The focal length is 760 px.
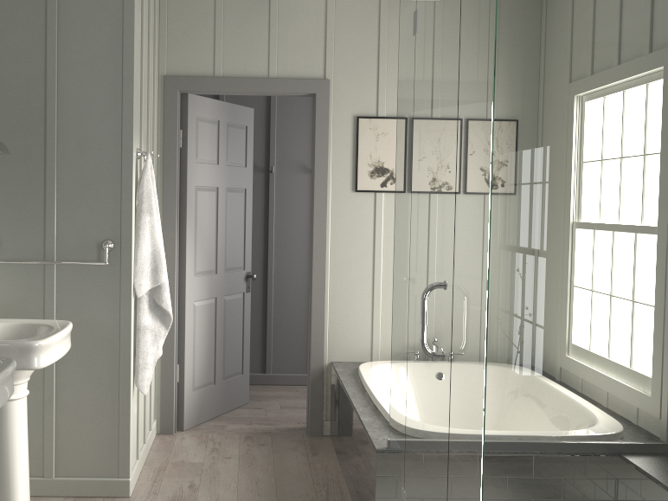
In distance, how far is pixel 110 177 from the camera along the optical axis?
356 centimetres

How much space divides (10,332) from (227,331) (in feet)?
6.74

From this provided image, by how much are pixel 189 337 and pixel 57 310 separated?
1.26 metres

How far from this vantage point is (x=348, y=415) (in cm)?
396

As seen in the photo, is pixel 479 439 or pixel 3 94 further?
pixel 3 94

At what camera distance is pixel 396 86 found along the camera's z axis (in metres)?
4.71

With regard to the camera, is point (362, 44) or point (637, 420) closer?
point (637, 420)

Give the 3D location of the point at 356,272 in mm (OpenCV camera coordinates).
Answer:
(138, 138, 4754)

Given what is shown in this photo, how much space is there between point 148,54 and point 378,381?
7.28ft

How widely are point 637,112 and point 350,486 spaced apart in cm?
253

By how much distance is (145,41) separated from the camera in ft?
13.0

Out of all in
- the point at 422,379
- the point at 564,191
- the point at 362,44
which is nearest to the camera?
the point at 564,191

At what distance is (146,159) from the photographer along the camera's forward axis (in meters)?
3.72

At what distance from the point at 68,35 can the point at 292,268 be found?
2.92m

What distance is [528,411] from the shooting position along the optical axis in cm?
190

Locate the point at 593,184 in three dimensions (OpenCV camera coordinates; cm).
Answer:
(62, -16, 188)

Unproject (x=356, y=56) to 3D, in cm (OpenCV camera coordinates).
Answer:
(13, -118, 467)

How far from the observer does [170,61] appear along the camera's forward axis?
455 cm

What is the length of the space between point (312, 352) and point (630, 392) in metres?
2.95

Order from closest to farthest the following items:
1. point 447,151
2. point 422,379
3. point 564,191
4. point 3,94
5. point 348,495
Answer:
point 564,191, point 447,151, point 422,379, point 3,94, point 348,495

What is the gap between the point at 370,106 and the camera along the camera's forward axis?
470 cm

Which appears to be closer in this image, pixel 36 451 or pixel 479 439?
pixel 479 439

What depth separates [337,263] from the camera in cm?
474
